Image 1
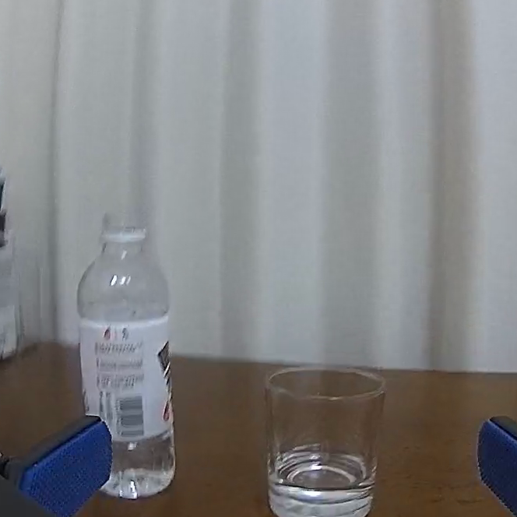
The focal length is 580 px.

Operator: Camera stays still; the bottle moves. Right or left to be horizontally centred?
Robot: right
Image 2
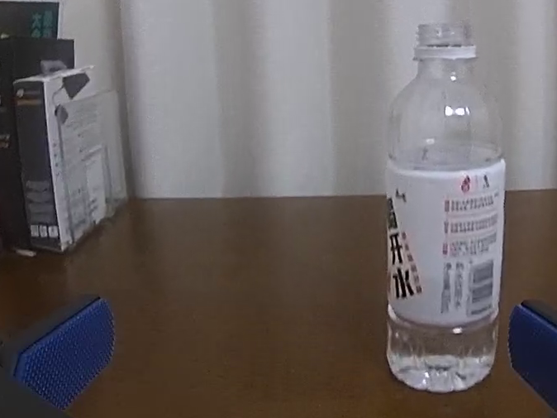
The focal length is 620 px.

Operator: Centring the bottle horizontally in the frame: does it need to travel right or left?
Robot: left
